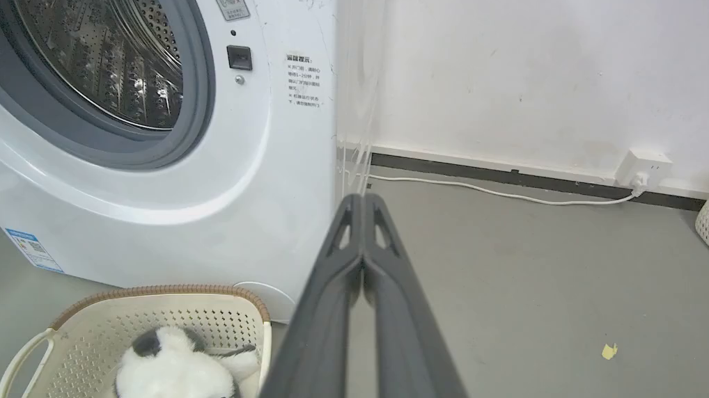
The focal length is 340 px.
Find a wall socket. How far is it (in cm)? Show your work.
Location: (645, 161)
Edges: (619, 165), (669, 173)
Apparent size = √((669 - 619)² + (173 - 165)²) = 51 px
True size ≈ 12.1 cm
Depth = focal length · true size / apparent size = 340 · 12.1 / 51 = 80.7 cm
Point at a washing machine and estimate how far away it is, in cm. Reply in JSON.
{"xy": [150, 69], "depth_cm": 62.8}
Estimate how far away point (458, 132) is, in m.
0.889
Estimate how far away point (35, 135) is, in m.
0.447
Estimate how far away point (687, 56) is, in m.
0.693
